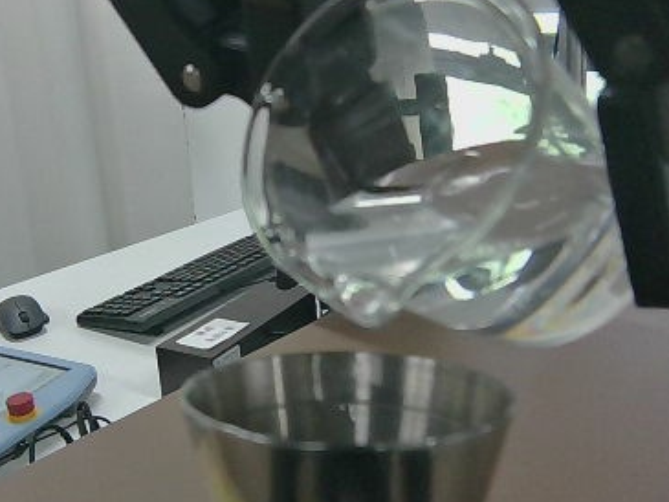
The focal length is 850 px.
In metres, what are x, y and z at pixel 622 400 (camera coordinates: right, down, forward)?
(0.239, 0.124, 0.730)

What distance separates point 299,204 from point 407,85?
2.9cm

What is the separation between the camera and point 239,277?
129.8 centimetres

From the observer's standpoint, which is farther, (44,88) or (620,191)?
(44,88)

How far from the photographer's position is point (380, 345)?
0.85 meters

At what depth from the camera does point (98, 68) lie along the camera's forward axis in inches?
96.05

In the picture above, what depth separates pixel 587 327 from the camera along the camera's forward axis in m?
0.18

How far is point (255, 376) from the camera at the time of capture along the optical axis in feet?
0.50

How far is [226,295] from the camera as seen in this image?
4.171 ft

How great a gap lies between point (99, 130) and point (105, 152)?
67 mm

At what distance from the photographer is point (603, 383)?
2.492 feet

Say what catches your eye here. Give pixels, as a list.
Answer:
- tilted glass beaker (402,261)

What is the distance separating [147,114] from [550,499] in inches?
78.67

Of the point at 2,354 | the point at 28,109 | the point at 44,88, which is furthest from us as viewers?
the point at 28,109

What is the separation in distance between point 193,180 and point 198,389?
2294mm

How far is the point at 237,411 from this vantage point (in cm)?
14.6

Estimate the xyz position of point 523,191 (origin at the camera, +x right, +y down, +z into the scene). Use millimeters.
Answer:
(33, -10, 151)

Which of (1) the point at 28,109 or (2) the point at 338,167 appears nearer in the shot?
(2) the point at 338,167
